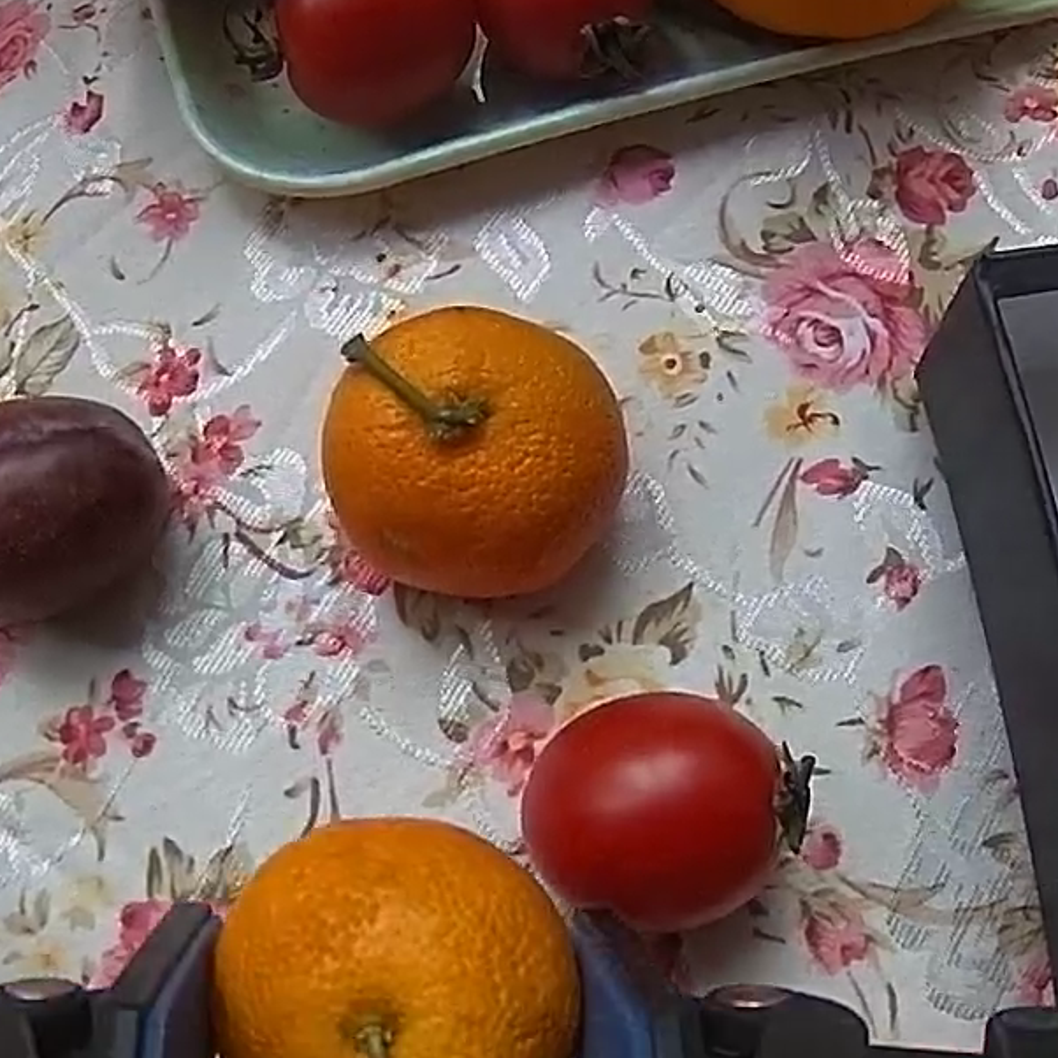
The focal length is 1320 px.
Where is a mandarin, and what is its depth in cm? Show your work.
Pixel: (470, 434)
Opposite edges: (324, 421), (622, 484)
Size in the image = √((622 − 324)² + (484 − 421)²) = 305 px
True size ≈ 4.2 cm
Distance from the camera = focal length × true size / size in the image = 1320 × 4.2 / 305 = 18.2 cm
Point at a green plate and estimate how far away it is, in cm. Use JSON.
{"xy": [245, 118], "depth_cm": 22.2}
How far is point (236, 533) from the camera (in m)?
0.208
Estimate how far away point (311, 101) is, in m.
0.209
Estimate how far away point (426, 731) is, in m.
0.196
